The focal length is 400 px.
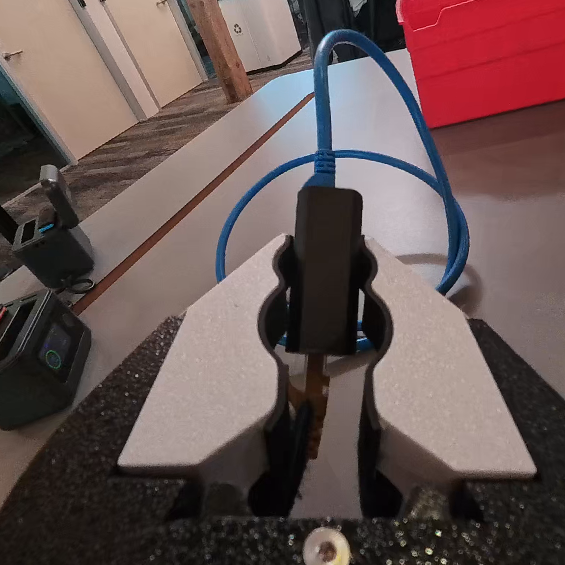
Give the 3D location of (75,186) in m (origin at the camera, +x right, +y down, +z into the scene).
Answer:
(-1.576, -0.740, 3.266)

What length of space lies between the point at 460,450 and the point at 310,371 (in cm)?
5.8

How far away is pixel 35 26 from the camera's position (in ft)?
11.717

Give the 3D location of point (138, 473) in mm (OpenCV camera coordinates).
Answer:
(-22, 30, 65)

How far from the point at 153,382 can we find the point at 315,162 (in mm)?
85

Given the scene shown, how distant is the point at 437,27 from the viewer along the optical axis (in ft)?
1.059

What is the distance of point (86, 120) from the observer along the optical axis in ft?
13.020

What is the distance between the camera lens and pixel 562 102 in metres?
0.343

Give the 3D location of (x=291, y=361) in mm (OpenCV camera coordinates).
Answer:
(7, 46, 230)

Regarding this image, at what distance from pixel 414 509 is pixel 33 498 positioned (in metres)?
0.056

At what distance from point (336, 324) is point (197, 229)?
0.311 m

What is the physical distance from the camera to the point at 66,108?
3826 millimetres

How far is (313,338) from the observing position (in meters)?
0.113

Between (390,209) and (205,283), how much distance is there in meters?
0.158

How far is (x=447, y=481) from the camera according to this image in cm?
6.0

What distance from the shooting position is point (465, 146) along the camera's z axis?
0.342m

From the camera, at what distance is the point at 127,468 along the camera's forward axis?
0.217 feet
